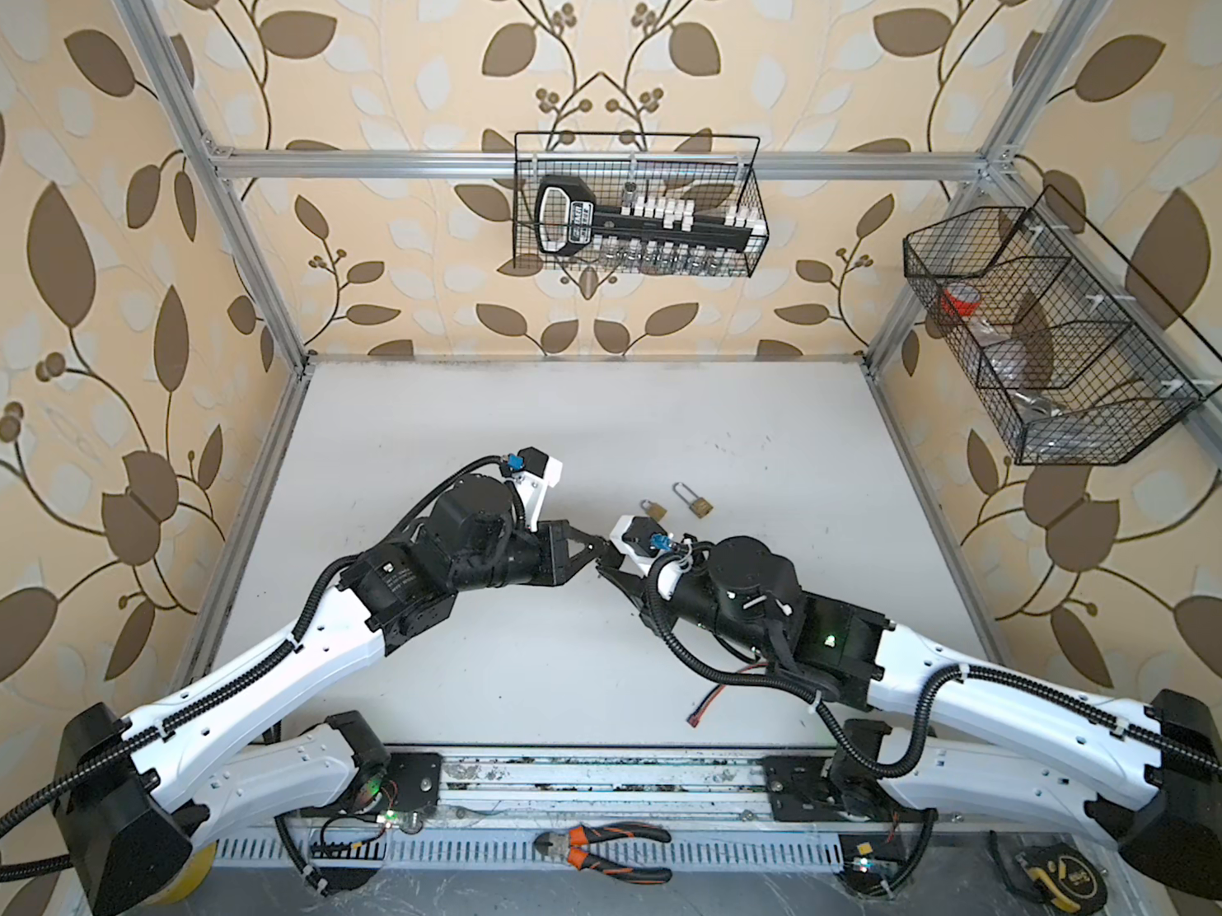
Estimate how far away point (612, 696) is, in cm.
83.0
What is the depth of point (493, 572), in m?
0.598
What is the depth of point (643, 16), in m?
0.799
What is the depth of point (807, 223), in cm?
103.0
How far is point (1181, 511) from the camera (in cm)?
66.1
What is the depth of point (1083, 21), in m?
0.769
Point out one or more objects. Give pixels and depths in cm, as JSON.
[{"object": "brass padlock long shackle", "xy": [700, 507], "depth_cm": 100.6}, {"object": "socket set black holder", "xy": [659, 226], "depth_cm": 83.9}, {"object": "orange black pliers", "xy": [570, 845], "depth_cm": 70.7}, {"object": "red black wire", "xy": [692, 721], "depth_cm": 80.5}, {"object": "yellow black tape measure", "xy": [1068, 878], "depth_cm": 66.5}, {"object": "aluminium base rail", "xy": [705, 808], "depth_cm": 73.9}]
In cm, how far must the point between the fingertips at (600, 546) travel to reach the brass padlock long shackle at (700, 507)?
35.9
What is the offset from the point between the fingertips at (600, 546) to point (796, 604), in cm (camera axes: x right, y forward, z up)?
16.9, -14.4, -2.3
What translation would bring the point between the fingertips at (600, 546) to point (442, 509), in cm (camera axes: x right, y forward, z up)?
-15.4, -16.3, 6.7
